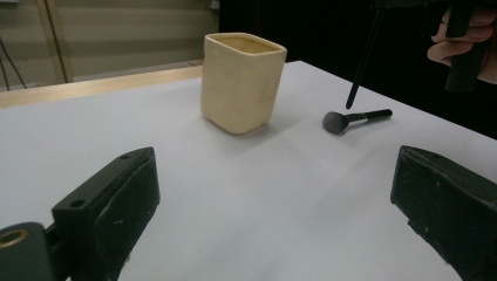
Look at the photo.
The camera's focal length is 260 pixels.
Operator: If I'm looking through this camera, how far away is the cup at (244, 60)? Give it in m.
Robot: 0.271 metres
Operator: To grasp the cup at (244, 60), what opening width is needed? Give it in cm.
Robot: 9.4 centimetres
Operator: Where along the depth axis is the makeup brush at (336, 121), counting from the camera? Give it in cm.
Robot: 37.5 centimetres
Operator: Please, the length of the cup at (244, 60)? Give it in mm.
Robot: 135 millimetres
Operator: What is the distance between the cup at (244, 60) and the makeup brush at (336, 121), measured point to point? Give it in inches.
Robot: 7.1 inches
